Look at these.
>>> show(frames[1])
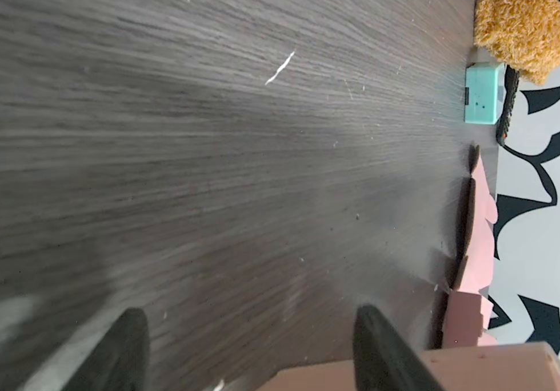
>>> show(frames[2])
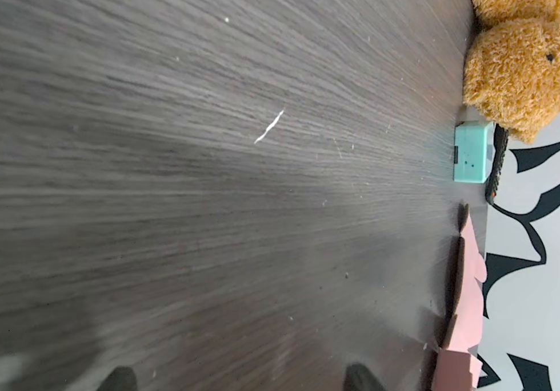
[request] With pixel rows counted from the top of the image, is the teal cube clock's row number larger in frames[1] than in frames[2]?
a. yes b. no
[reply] b. no
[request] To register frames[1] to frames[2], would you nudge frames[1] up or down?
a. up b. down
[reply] b. down
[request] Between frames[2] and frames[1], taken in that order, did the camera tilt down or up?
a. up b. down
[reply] b. down
